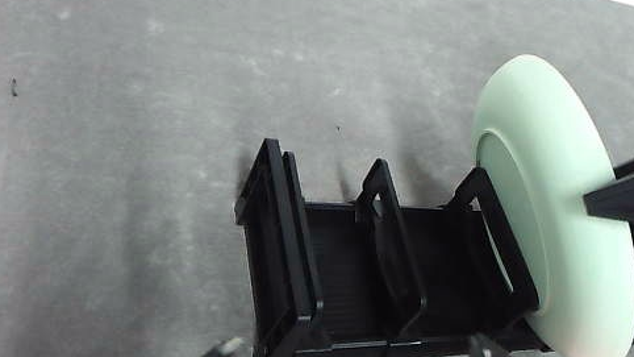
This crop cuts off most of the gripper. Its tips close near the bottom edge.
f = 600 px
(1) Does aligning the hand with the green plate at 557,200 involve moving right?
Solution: Yep
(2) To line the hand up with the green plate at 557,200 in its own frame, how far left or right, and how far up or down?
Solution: Go 101 mm right and 29 mm down.
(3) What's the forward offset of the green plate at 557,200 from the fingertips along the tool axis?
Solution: Around 180 mm forward.
